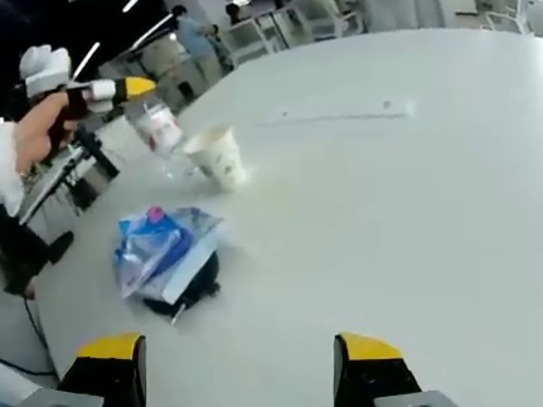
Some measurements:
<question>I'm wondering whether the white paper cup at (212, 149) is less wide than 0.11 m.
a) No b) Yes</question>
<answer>b</answer>
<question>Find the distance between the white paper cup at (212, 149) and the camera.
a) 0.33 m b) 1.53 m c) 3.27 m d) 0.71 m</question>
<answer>a</answer>
